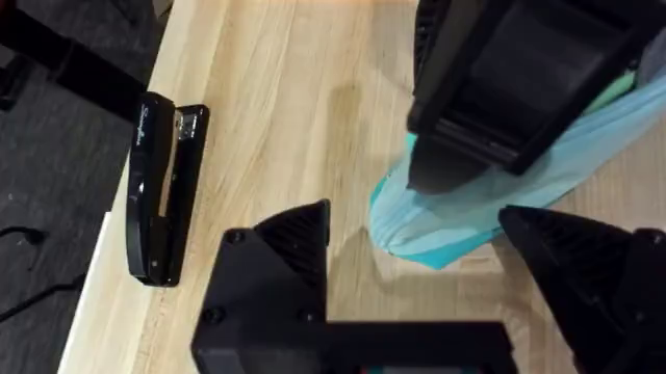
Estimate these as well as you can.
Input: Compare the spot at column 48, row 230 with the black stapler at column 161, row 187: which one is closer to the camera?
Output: the black stapler at column 161, row 187
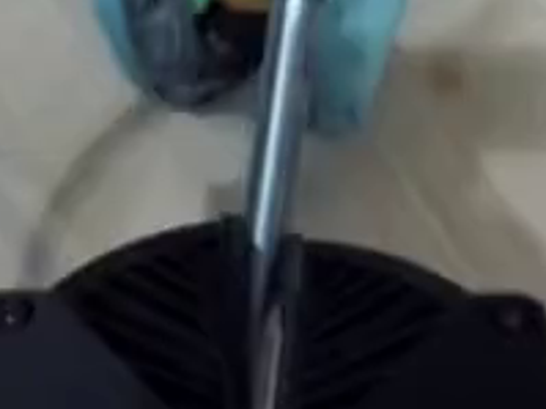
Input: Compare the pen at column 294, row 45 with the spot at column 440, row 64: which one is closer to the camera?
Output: the pen at column 294, row 45
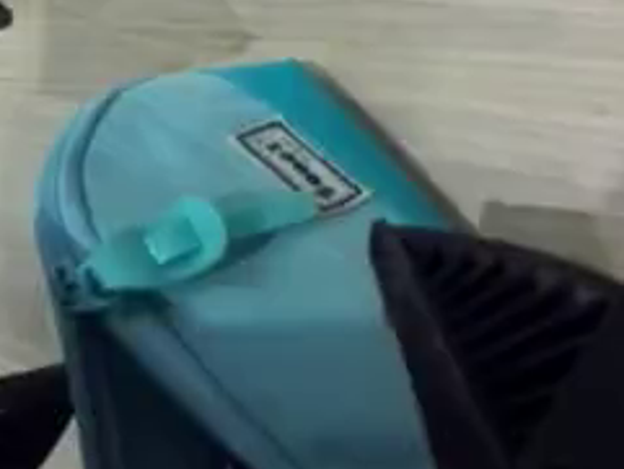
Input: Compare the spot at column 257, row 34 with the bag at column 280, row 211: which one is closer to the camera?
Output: the bag at column 280, row 211
